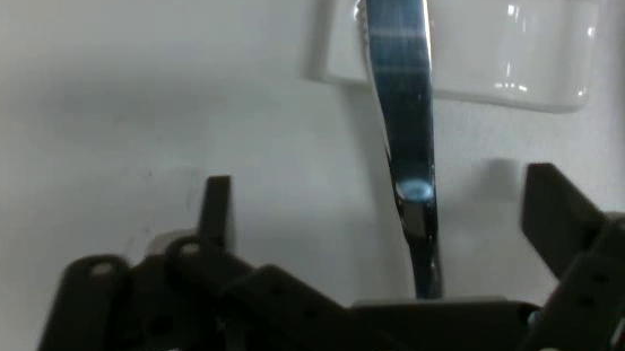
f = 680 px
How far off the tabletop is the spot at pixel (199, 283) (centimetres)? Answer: 9.2 centimeters.
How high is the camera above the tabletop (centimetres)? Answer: 21.3 centimeters.
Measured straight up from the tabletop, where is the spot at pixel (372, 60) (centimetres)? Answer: 1.8 centimeters.
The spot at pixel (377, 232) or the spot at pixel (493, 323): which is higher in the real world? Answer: The spot at pixel (493, 323).
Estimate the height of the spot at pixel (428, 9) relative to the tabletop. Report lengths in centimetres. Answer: 1.5 centimeters.
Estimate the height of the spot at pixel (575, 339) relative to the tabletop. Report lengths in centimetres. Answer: 11.2 centimeters.
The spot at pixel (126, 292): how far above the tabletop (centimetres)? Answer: 8.7 centimeters.
